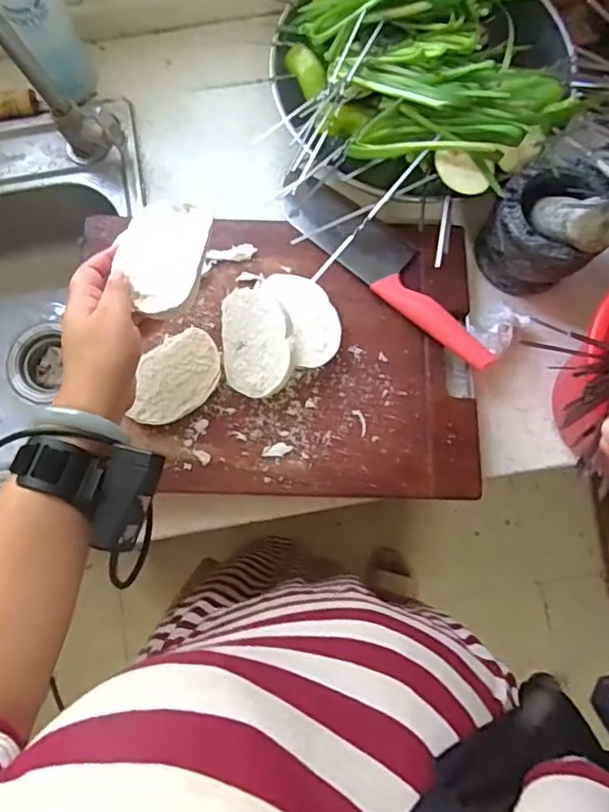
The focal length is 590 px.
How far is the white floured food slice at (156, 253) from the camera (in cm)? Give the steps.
Edge pixels: (161, 202), (161, 318)
Real span ≈ 9.7 cm
Span in the image = 318 − 202 = 116 px
Depth = focal length × real span ÷ span in the image = 590 × 9.7 ÷ 116 = 49.3 cm
